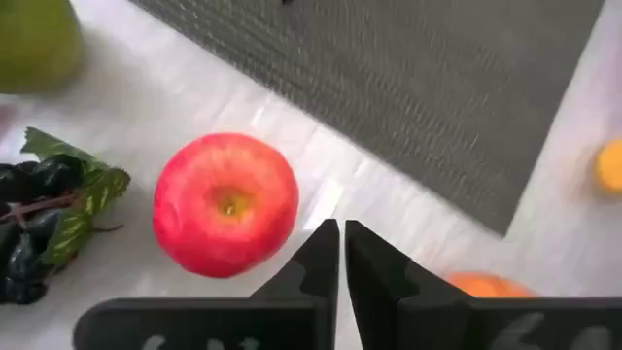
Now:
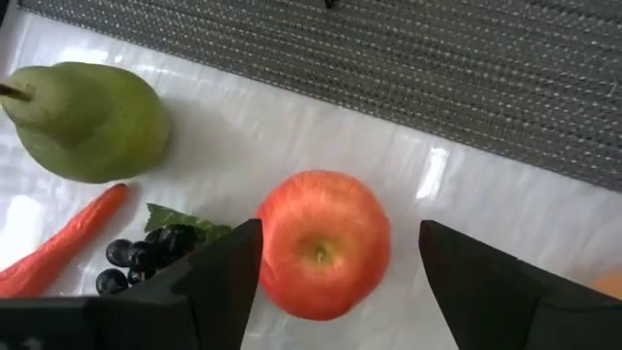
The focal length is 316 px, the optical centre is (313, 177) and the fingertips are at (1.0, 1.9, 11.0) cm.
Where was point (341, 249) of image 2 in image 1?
[252, 205]
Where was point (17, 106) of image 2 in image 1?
out of view
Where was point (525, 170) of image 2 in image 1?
[411, 184]
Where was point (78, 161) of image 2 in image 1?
out of view
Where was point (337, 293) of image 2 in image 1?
[240, 246]
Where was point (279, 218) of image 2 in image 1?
[198, 164]
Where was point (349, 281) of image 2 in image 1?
[254, 237]
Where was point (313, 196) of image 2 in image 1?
[236, 152]
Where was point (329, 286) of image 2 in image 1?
[234, 238]
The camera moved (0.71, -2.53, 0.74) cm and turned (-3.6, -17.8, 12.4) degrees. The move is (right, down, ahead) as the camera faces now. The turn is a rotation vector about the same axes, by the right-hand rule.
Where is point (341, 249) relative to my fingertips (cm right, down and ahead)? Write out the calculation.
Same point in image 1: (252, 205)
Lens distortion: small
With the camera's turn undone = (252, 205) rotated by (3.6, 17.8, -12.4) degrees = (356, 187)
Shift in y = 187 - 249 = -62 px
Pixels from centre = 187 - 177 = 10 px
Depth = (focal length * move down - pixels from centre * move ahead) / shift = (316 * (-2.53) - 10 * 0.74) / (-62) = (-799.48 - 7.4) / (-62) = -806.88 / (-62) = 13.0 cm
Right of the camera = (x - centre x) * depth / focal length = (341 - 313) * 13.0 / 316 = 1.2 cm
Down from the camera = (y - centre y) * depth / focal length = (249 - 177) * 13.0 / 316 = 3.0 cm
From the fingertips = (right, down, depth) - fingertips = (1.2, 3.0, 13.0) - (1.0, 1.9, 11.0) = (0.2, 1.1, 2.0) cm
Between the fingers? no
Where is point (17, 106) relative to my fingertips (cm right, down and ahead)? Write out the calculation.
Same point in image 1: out of view, so can't triangulate
Depth by eye ~ 14.9 cm
Right of the camera ~ -14.1 cm
Down from the camera ~ -3.4 cm
From the fingertips = (right, down, depth) - fingertips = (-14.1, -3.4, 14.9) - (1.0, 1.9, 11.0) = (-15.1, -5.3, 3.9) cm
Between the fingers? no
